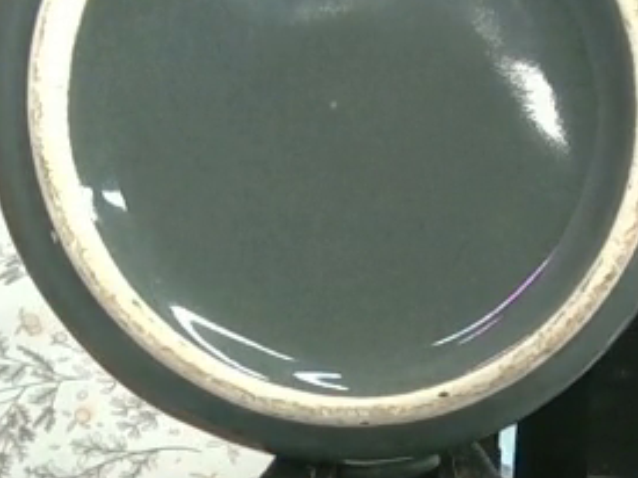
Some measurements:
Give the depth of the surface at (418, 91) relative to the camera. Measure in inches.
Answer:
4.0 in.
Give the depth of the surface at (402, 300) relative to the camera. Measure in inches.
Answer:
4.1 in.
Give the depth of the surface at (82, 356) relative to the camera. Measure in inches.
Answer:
23.1 in.
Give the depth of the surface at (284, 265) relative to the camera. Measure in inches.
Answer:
4.0 in.
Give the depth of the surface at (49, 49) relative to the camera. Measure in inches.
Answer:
3.9 in.
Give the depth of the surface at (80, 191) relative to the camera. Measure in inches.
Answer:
3.9 in.
